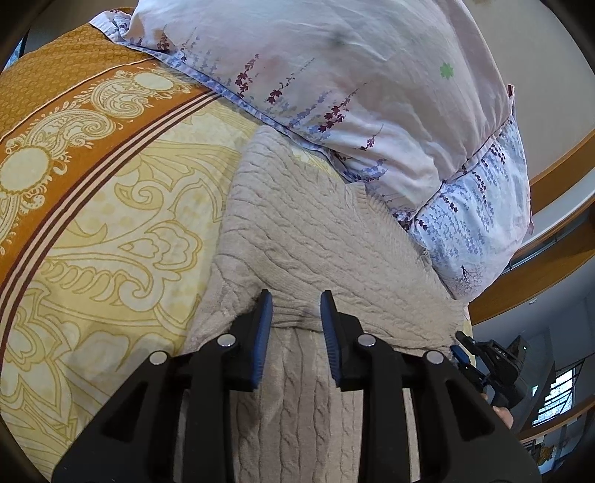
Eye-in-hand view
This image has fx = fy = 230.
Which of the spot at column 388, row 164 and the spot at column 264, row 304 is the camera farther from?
spot at column 388, row 164

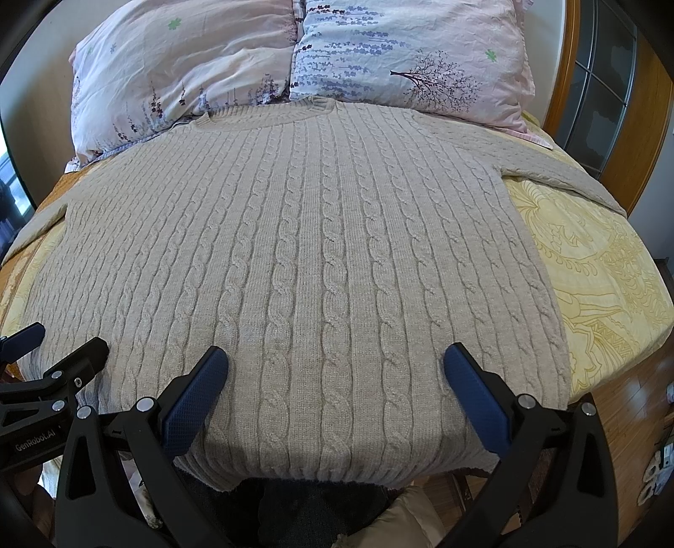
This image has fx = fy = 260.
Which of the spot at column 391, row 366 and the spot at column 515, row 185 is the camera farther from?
spot at column 515, row 185

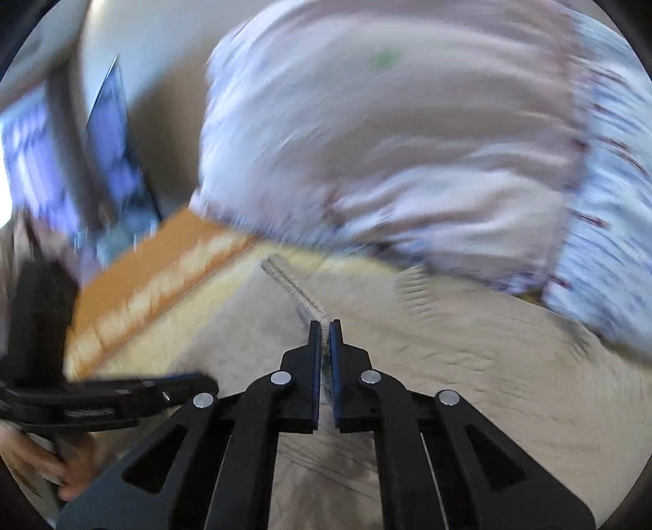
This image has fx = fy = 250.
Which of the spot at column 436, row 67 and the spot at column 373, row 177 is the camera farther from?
spot at column 373, row 177

